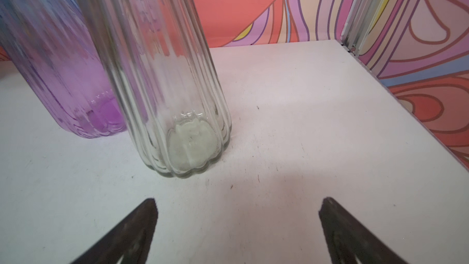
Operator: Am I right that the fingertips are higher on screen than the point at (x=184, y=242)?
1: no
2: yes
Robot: 2
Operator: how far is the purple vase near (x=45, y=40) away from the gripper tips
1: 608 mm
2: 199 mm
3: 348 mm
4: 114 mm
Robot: 2
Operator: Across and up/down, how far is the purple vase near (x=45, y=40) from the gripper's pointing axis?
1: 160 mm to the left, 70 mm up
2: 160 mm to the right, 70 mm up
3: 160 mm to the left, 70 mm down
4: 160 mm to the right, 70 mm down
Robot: 1
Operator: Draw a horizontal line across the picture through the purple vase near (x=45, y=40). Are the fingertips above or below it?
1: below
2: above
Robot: 1
